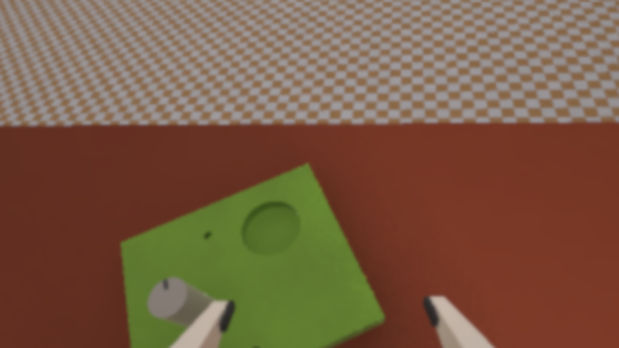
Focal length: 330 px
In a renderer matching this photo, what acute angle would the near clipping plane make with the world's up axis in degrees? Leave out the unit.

53

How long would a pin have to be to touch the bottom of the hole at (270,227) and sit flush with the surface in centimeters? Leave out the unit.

1.0

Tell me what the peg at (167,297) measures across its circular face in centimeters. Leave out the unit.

2.3

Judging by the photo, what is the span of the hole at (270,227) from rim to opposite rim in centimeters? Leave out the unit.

4.8

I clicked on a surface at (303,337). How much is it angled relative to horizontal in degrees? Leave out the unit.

0

